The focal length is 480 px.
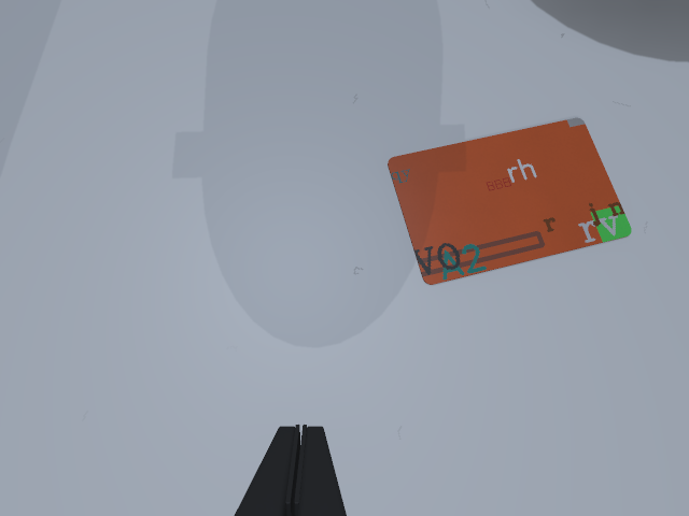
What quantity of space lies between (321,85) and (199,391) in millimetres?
130

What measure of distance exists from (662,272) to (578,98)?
0.080 metres

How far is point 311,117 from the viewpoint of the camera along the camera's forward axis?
0.646 ft

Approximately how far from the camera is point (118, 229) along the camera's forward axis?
180 mm

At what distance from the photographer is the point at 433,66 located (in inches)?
8.13

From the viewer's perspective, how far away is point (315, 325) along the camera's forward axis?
0.569 feet

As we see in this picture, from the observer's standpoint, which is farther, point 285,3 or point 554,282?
point 285,3

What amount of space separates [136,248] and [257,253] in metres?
0.045

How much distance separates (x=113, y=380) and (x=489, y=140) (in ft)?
0.552

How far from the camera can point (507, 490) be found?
16.1 centimetres

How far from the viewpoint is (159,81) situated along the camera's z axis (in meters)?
0.199

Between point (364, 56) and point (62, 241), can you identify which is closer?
point (62, 241)

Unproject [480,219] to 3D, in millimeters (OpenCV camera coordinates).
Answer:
(53, -15, 187)

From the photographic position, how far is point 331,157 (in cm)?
19.2

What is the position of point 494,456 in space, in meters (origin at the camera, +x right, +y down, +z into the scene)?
(0.051, 0.068, 0.164)

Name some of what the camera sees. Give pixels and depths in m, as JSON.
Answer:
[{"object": "card", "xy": [506, 200], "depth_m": 0.190}]

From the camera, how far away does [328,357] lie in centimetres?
17.0
